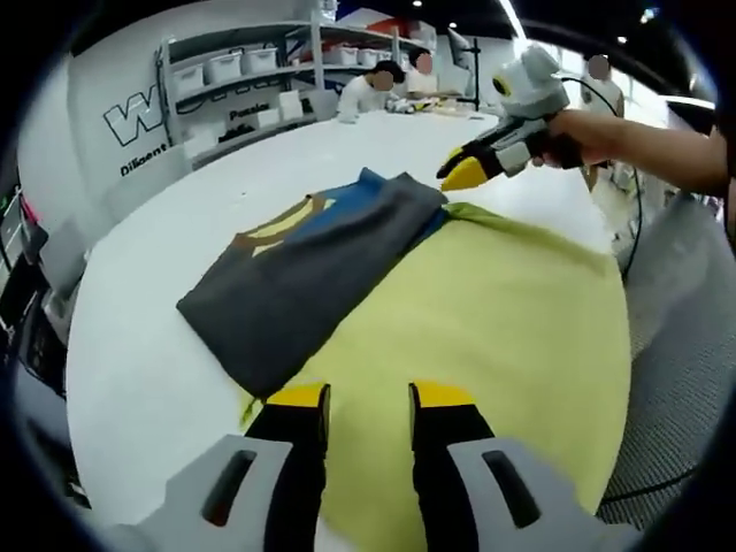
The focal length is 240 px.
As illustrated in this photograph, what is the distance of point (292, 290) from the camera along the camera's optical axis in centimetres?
20.1

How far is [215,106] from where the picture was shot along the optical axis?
64.86 inches

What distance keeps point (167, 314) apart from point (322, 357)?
0.633 feet

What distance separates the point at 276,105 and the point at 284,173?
2220mm

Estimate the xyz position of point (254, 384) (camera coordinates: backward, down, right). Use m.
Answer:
(-0.136, 0.072, -0.078)

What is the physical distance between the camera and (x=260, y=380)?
0.139m

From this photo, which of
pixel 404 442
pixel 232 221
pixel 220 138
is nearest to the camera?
pixel 404 442

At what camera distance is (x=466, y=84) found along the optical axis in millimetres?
1495

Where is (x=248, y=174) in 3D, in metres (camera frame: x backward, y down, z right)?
(-0.494, -0.243, -0.298)

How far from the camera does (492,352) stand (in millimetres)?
151

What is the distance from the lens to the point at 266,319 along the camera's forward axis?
17.8 cm

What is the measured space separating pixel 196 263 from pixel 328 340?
221 millimetres

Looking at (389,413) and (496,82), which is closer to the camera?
(389,413)

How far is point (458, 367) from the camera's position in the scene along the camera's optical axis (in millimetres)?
146

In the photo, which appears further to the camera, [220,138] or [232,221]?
[220,138]

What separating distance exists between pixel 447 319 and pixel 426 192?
17.9 cm

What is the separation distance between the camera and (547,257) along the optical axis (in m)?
0.218

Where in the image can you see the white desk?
(139, 289)
